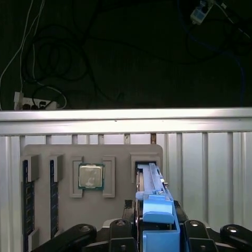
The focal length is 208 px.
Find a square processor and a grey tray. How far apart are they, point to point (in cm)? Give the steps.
Square processor: pixel (90, 176), depth: about 29.6 cm
Grey tray: pixel (121, 153), depth: about 30.9 cm
Gap in the image plane: about 5.3 cm
Depth gap = 30.9 - 29.6 = 1.3 cm
Distance = sqrt(gap in the image plane^2 + depth gap^2) = sqrt(5.3^2 + 1.3^2) = 5.5 cm
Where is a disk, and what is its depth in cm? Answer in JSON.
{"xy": [151, 181], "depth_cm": 17.9}
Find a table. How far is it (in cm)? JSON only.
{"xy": [234, 173], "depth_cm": 32.4}
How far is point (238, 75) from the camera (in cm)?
117.4
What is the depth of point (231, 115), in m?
0.321
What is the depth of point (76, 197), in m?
0.297
